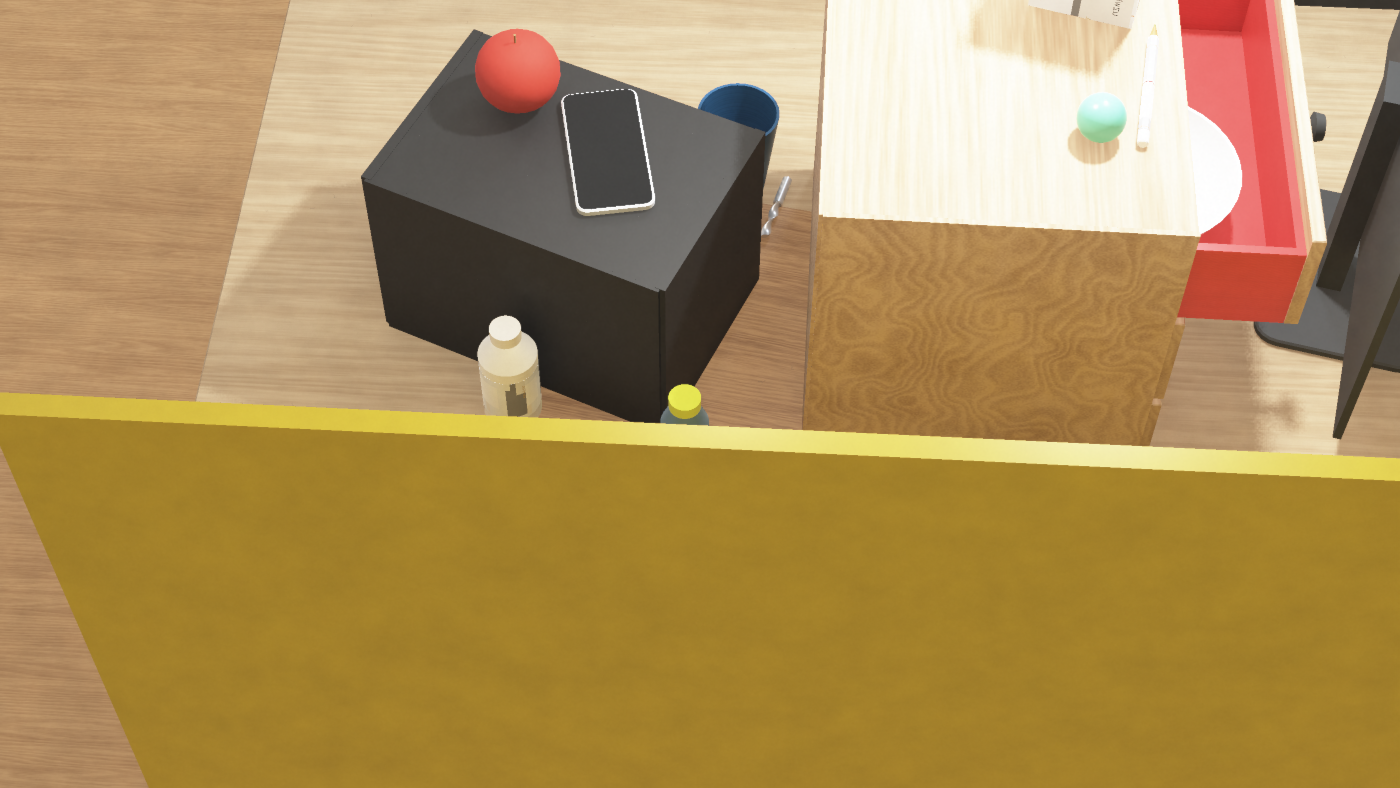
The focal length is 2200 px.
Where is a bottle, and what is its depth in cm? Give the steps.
Position in the image: (509, 371)
Opposite edges: (479, 370), (538, 365)
Size in pixels = sqrt((538 - 479)^2 + (370 - 365)^2) = 59 px
Actual size ≈ 5.7 cm
Distance = focal length * actual size / size in pixels = 2200 * 5.7 / 59 = 212.5 cm
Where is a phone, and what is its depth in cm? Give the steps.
Position in the image: (607, 152)
Opposite edges: (569, 157), (645, 146)
Size in pixels = sqrt((645 - 569)^2 + (157 - 146)^2) = 77 px
Actual size ≈ 7.1 cm
Distance = focal length * actual size / size in pixels = 2200 * 7.1 / 77 = 202.9 cm
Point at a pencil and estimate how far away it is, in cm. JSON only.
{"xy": [1148, 89], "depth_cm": 190.9}
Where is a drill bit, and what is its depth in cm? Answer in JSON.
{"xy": [776, 205], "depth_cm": 231.1}
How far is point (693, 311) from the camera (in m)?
2.079
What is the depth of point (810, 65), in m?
2.446
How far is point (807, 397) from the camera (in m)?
2.042
